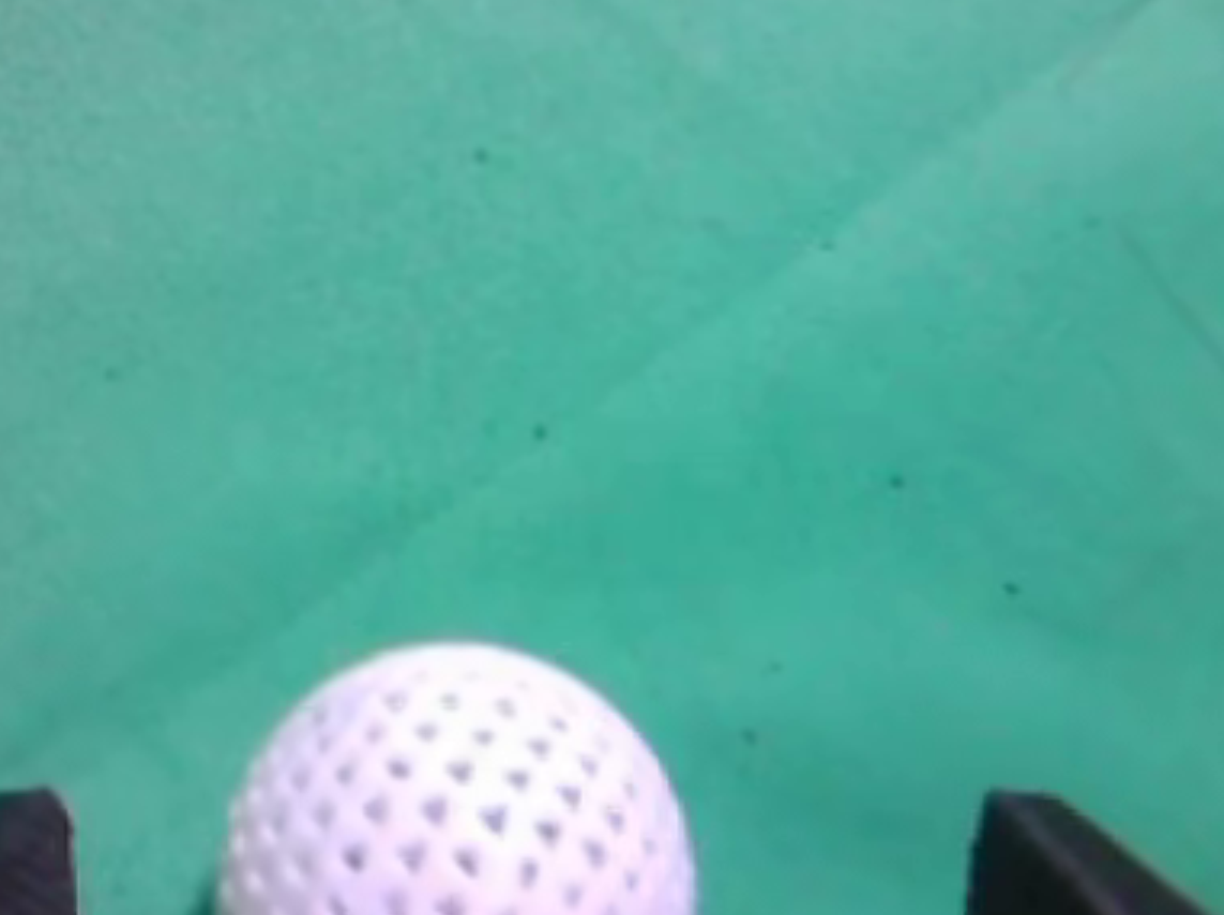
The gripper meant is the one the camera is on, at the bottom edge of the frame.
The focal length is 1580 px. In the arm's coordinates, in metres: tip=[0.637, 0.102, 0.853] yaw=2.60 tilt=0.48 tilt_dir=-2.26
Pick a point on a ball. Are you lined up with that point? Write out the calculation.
Ball: at (457, 894)
Going straight down, the gripper lands at: (535, 912)
Offset right in the picture ≈ -0.006 m
Offset up in the picture ≈ 0.001 m
Picture right, in the arm's axes = (cos(yaw), sin(yaw)) = (cos(2.60), sin(2.60)) = (-0.857, 0.516)
Picture up, in the arm's axes = (-sin(yaw), cos(yaw)) = (-0.516, -0.857)
Move = offset right × picture right + offset up × picture up = -0.006 × (-0.857, 0.516) + 0.001 × (-0.516, -0.857) = (0.005, -0.004) m
New position = tip + move = (0.637, 0.102) + (0.005, -0.004) = (0.642, 0.098) m
Distance to move = √(0.005² + (-0.004)²) = 0.006 m
Lined up (within 0.02 m)? 0.006 < 0.02, so yes
